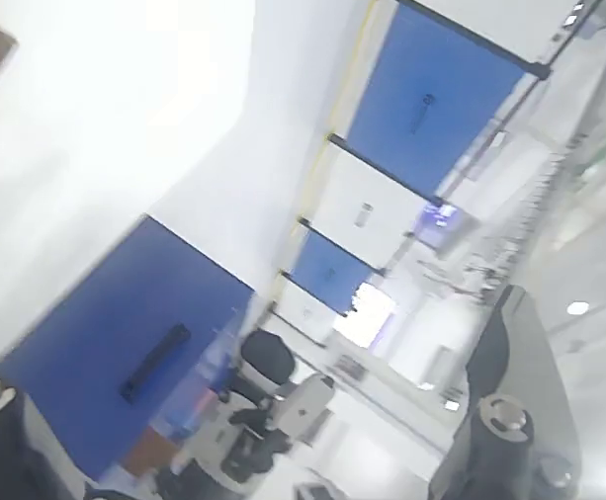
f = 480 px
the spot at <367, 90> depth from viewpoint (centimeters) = 379.8
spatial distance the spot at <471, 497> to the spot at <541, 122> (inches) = 235.5
